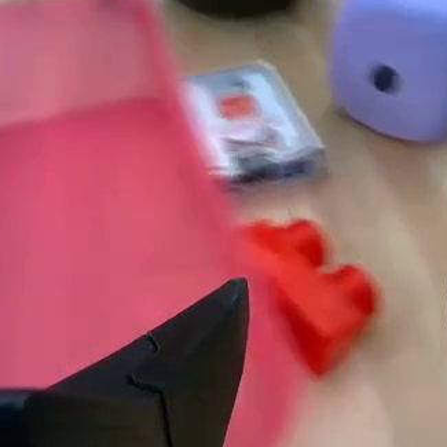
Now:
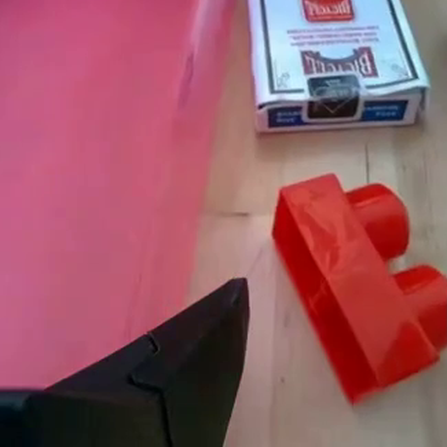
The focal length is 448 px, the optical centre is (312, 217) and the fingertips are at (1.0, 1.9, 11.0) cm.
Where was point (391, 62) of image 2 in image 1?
[295, 136]
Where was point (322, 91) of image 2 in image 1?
[248, 165]
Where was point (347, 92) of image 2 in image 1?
[267, 163]
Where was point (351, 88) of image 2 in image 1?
[269, 160]
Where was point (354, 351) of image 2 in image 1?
[310, 335]
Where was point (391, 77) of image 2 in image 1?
[297, 147]
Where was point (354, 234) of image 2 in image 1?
[288, 254]
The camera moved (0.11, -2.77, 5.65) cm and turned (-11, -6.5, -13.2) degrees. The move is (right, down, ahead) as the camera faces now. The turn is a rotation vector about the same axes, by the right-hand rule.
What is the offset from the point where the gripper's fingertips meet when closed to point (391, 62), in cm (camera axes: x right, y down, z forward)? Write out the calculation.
Same point in image 1: (295, 136)
Lens distortion: small, but the shift is too small to rely on once the turn is undone
Depth ≈ 17.7 cm
Right of the camera = (x - centre x) × depth / focal length = (391 - 312) × 17.7 / 448 = 3.1 cm
Down from the camera = (y - centre y) × depth / focal length = (62 - 217) × 17.7 / 448 = -6.1 cm
Offset = (right, down, depth) - fingertips = (3.1, -6.1, 17.7) - (1.0, 1.9, 11.0) = (2.1, -8.0, 6.7) cm
Between the fingers? no
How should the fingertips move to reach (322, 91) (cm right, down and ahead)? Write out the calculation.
Same point in image 1: (248, 165)
Lens distortion: small
Without the rotation = (248, 165) rotated by (11, 6.5, 13.2) degrees = (321, 68)
Parallax in y = 68 - 91 = -23 px
Pixels from centre = 68 - 217 = -149 px
Depth = (focal length × move down - pixels from centre × move ahead) / parallax = (448 × (-2.77) - (-149) × 5.65) / (-23) = (-1240.96 - (-841.85)) / (-23) = -399.11 / (-23) = 17.4 cm
Right of the camera = (x - centre x) × depth / focal length = (322 - 312) × 17.4 / 448 = 0.4 cm
Down from the camera = (y - centre y) × depth / focal length = (91 - 217) × 17.4 / 448 = -4.9 cm
Offset = (right, down, depth) - fingertips = (0.4, -4.9, 17.4) - (1.0, 1.9, 11.0) = (-0.6, -6.8, 6.4) cm
Between the fingers? no
